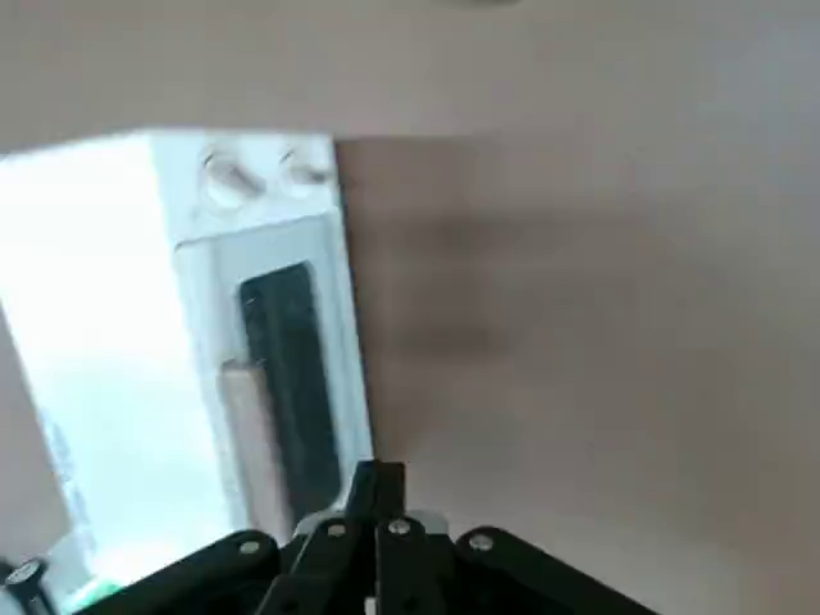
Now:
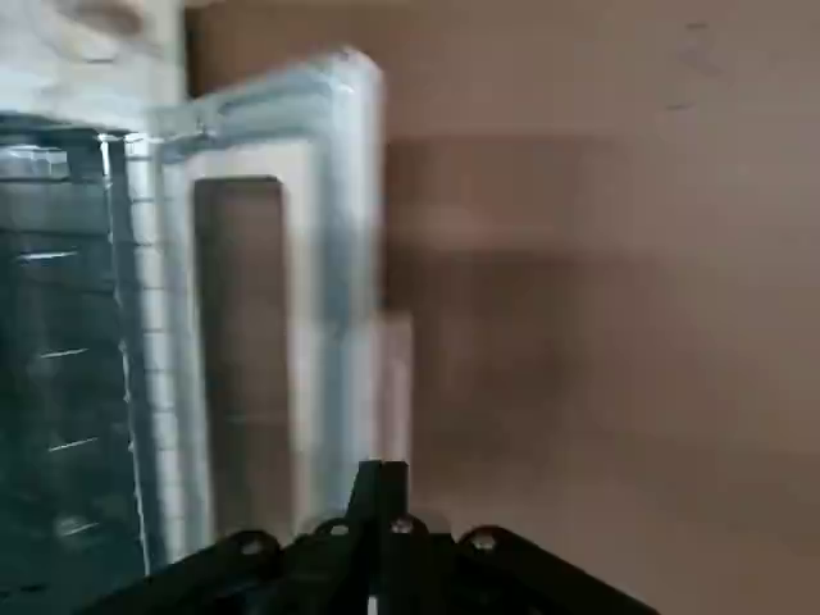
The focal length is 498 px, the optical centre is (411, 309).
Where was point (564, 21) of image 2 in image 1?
[592, 148]
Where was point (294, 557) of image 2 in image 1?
on the gripper
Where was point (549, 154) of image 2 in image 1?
[590, 219]
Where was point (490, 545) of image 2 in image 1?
on the gripper
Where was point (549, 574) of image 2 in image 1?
on the gripper
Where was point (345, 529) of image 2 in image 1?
on the gripper
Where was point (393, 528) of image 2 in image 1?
on the gripper
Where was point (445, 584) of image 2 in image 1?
on the gripper
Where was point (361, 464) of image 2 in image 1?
on the gripper
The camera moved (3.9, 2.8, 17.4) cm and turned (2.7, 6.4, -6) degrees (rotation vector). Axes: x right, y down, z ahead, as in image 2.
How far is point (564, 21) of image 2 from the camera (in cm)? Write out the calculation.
Same point in image 1: (592, 148)
Lens distortion: small
With the camera's turn undone = (592, 148) rotated by (-2.7, -6.4, 6) degrees = (543, 195)
Disparity in y = 195 − 21 = 174 px
Pixels from centre = 195 − 309 = -114 px
Depth = (focal length × move down − pixels from centre × move ahead) ÷ disparity = (498 × 2.8 − (-114) × 17.4) ÷ 174 = (1394.4 − (-1983.6)) ÷ 174 = 3378 ÷ 174 = 19.4 cm
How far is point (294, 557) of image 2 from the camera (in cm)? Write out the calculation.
Same point in image 1: it moves with the camera, so can't triangulate
Estimated depth ≈ 9.9 cm
